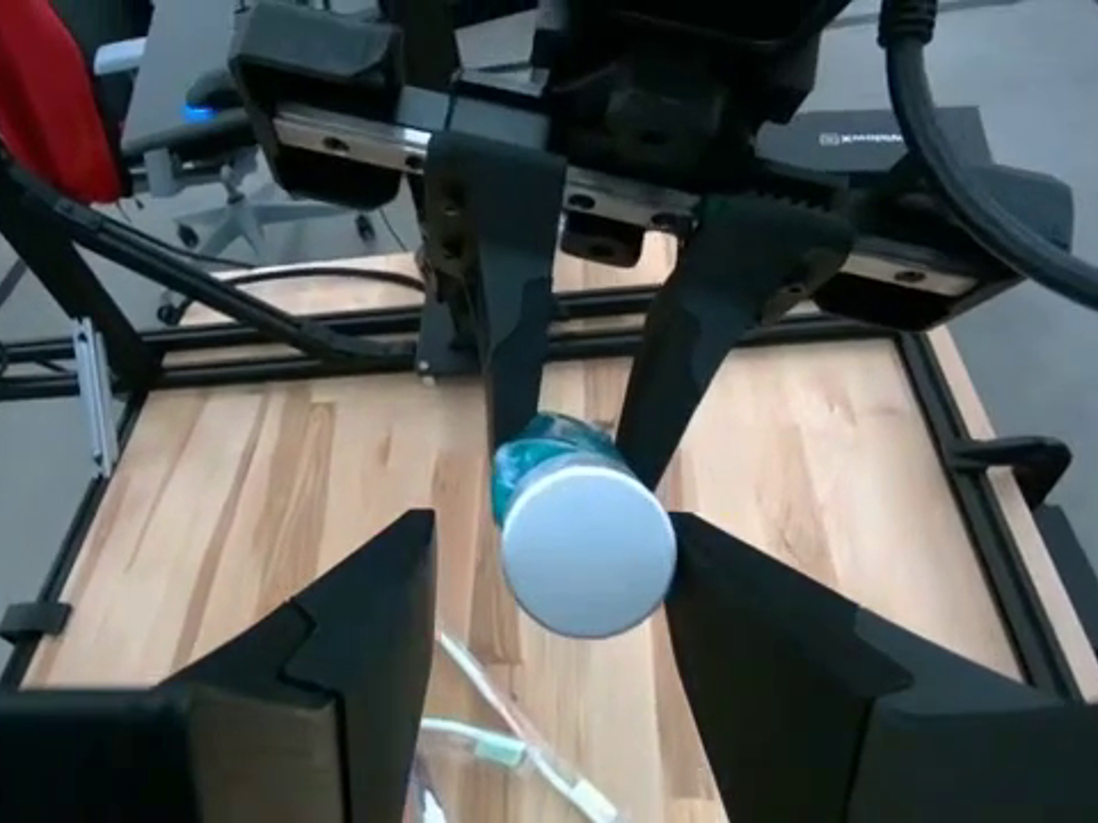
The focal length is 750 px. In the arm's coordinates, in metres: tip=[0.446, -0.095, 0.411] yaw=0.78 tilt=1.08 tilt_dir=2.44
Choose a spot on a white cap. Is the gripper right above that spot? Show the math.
White cap: at (586, 538)
Going straight down, the gripper lands at: (550, 542)
Gap right in the image: about 0.006 m
Gap up in the image: about -0.010 m
Image right, in the arm's axes = (cos(yaw), sin(yaw)) = (cos(0.78), sin(0.78)) = (0.711, 0.703)
Image up, in the arm's axes = (-sin(yaw), cos(yaw)) = (-0.703, 0.711)
Move = gap right * image right + gap up * image up = 0.006 * (0.711, 0.703) + (-0.010) * (-0.703, 0.711) = (0.011, -0.003) m
Target = tip + move = (0.446, -0.095) + (0.011, -0.003) = (0.457, -0.098) m
Distance to move = sqrt(0.011^2 + (-0.003)^2) = 0.011 m
Lined up (within 0.02 m)? 0.011 < 0.02, so yes
